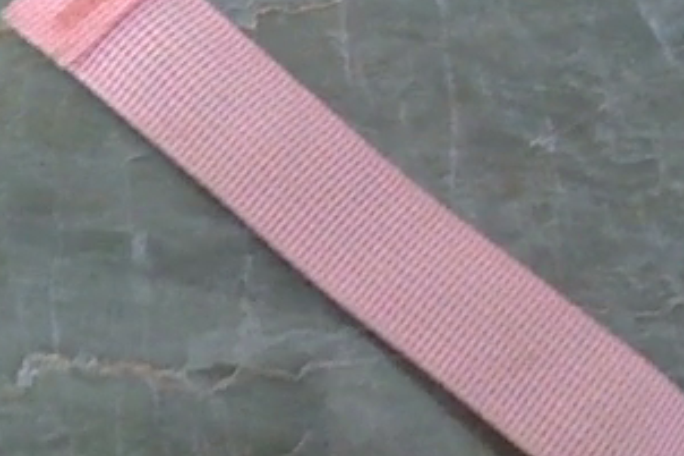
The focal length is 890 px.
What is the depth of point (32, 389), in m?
0.141
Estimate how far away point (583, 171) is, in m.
0.158
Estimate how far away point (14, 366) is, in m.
0.141
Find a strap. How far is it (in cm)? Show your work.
Pixel: (141, 39)
Endpoints: (408, 359), (502, 251)
Size in the image = √((502 − 408)² + (359 − 251)²) = 143 px
Actual size ≈ 2.5 cm
Distance = focal length × actual size / size in the image = 890 × 2.5 / 143 = 15.6 cm
